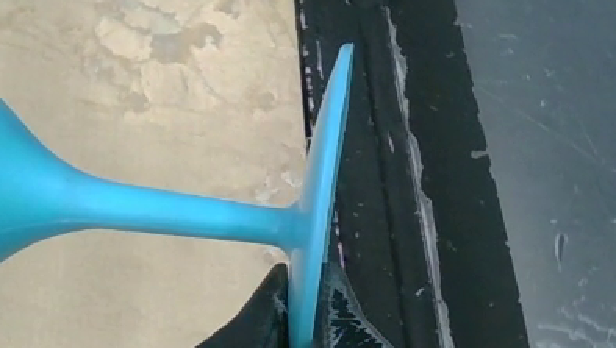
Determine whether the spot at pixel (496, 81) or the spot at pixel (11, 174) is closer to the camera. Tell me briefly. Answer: The spot at pixel (11, 174) is closer to the camera.
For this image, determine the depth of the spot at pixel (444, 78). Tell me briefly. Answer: Somewhere near 0.446 m.
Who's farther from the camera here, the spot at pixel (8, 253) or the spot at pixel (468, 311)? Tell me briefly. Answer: It would be the spot at pixel (468, 311).
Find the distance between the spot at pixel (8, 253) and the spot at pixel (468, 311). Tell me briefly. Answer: They're about 0.289 m apart.
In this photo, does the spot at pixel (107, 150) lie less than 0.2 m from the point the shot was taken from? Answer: No
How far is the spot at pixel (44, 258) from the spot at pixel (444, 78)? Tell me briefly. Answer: Looks like 0.270 m.
